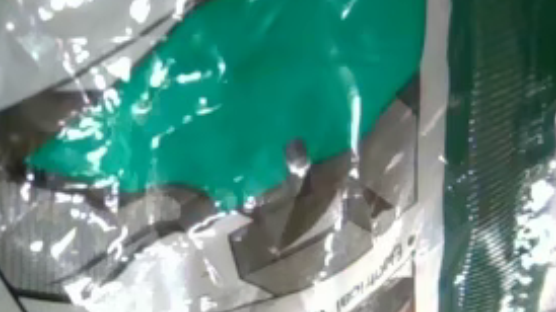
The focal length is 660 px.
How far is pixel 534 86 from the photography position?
9.9cm

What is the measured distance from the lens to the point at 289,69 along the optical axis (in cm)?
7.0

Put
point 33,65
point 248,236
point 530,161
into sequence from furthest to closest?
point 530,161 → point 248,236 → point 33,65

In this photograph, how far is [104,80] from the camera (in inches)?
2.34

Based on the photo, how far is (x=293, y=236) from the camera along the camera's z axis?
0.08 metres

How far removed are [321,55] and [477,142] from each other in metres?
0.04

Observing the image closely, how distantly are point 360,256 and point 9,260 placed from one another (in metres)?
0.05

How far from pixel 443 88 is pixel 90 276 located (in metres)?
0.05

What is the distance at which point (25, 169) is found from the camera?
0.190 ft

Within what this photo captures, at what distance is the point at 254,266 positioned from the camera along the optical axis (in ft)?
0.26

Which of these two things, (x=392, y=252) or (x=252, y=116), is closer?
(x=252, y=116)

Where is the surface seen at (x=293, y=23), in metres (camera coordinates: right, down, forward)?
(0.001, -0.013, 0.068)

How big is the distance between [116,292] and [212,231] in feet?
0.04

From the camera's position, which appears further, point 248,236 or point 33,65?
point 248,236

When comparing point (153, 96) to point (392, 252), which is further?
point (392, 252)

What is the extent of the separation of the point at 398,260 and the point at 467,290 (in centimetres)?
2.2

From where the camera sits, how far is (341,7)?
7.1 centimetres

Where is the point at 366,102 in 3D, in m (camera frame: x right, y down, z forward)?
(0.010, -0.006, 0.080)

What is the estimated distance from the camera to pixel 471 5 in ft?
0.27

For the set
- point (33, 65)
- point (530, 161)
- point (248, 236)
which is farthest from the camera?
point (530, 161)

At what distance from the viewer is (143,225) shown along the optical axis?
0.221 feet

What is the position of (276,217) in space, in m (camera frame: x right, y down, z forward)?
(0.000, 0.007, 0.078)
